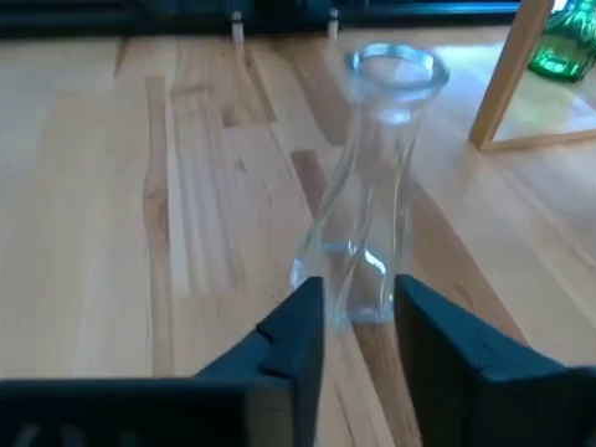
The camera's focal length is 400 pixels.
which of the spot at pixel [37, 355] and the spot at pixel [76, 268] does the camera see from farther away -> The spot at pixel [76, 268].
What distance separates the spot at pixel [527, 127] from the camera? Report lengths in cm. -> 34.7cm.
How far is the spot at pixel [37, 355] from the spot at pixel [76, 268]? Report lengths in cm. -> 5.0cm.
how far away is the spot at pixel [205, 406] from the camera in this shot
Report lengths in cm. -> 3.5cm.
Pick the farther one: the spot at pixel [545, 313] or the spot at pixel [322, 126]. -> The spot at pixel [322, 126].
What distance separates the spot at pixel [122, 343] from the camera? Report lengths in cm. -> 19.8cm.
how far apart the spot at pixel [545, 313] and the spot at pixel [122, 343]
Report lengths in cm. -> 22.4cm.
